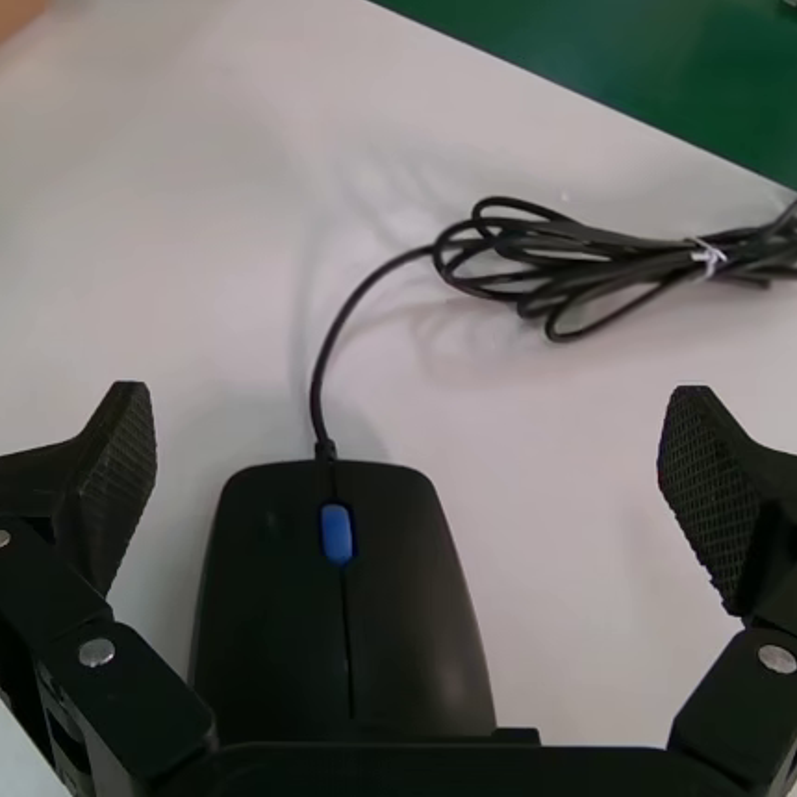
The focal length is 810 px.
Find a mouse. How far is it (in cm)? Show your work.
Pixel: (334, 647)
Edge pixels: (199, 603), (470, 598)
Apparent span = sqrt((470 - 199)^2 + (603 - 598)^2) = 271 px
Real span ≈ 5.8 cm
Depth = focal length * real span / apparent span = 810 * 5.8 / 271 = 17.3 cm
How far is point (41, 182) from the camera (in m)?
0.252
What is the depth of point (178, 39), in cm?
29.5
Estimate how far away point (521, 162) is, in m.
0.285
